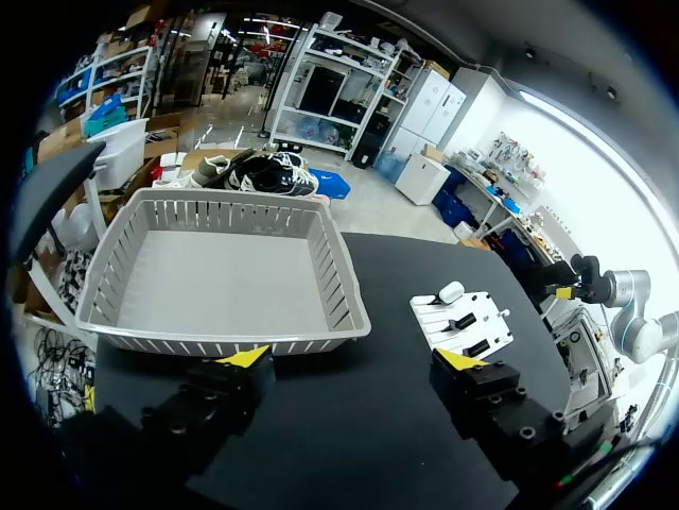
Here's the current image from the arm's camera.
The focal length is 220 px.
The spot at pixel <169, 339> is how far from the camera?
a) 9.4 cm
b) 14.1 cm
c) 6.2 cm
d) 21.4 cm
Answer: b
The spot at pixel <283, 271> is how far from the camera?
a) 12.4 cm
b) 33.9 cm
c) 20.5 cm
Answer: b
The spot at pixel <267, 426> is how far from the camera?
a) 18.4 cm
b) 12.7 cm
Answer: a
